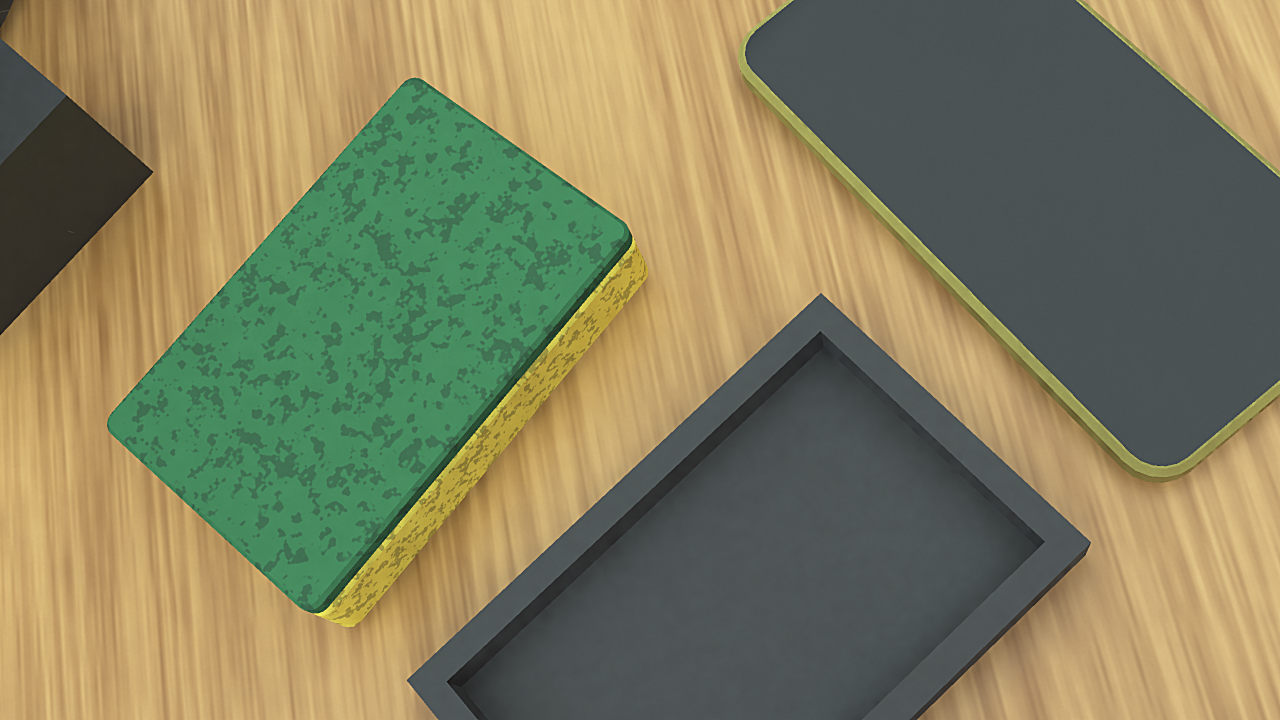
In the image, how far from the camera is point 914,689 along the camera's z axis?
30.5 centimetres

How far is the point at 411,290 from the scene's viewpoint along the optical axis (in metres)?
0.343

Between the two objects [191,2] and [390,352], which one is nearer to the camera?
[390,352]

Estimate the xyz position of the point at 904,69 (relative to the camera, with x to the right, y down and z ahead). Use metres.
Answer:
(0.064, -0.070, 0.357)

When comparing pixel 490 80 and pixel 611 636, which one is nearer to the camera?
pixel 611 636

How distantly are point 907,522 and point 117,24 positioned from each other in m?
0.262

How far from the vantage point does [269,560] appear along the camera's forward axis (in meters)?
0.328

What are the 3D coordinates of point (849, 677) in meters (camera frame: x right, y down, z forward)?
(0.045, 0.069, 0.319)

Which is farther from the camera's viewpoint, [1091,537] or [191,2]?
[191,2]

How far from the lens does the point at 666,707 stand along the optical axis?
0.324 meters

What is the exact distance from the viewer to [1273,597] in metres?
0.310

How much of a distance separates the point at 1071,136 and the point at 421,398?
0.162 metres

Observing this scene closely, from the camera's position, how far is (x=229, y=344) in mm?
347

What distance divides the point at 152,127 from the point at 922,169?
0.685ft

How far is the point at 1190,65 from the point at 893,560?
0.140 m

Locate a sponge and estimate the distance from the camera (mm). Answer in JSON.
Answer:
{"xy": [380, 351], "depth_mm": 339}

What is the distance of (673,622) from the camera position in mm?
330

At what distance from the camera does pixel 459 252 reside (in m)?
0.343
